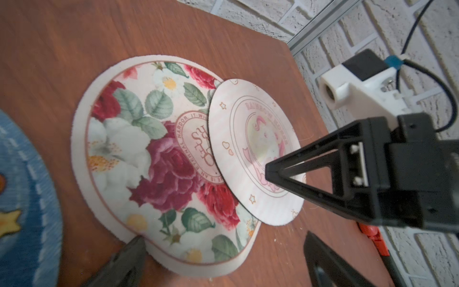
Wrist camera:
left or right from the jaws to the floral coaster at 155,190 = Left
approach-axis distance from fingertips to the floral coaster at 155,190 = 0.025 m
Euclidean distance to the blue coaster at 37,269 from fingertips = 0.088 m
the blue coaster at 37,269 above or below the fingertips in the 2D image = Below
